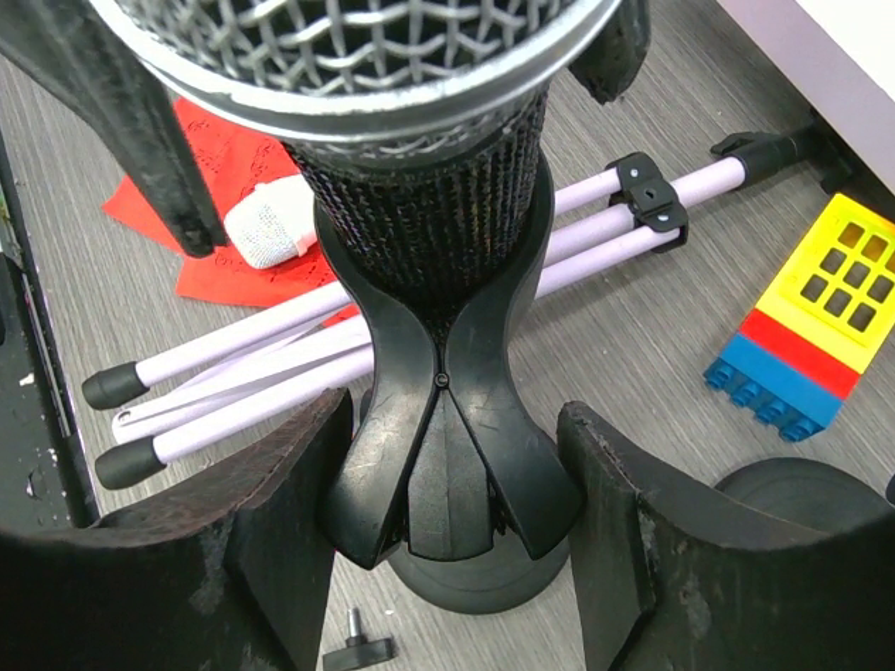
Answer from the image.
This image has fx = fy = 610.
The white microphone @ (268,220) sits 257 mm from the gripper's fingertips.
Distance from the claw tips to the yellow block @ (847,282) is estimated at 292 mm.
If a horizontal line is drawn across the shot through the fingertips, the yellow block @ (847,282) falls above it.
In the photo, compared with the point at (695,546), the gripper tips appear higher.
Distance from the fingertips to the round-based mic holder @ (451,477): 32 mm.
